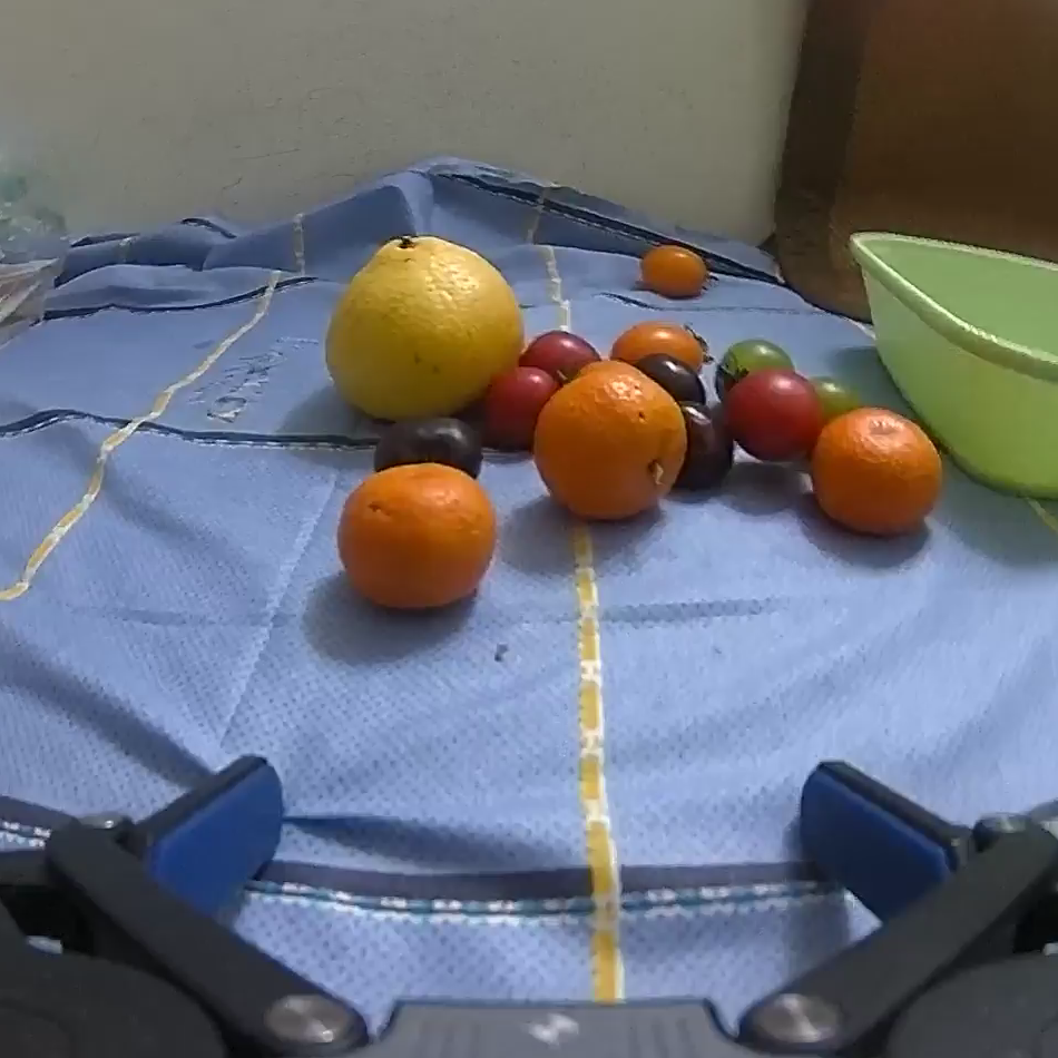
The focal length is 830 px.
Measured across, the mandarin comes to 3.6 centimeters.
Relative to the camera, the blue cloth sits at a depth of 19.2 centimeters.
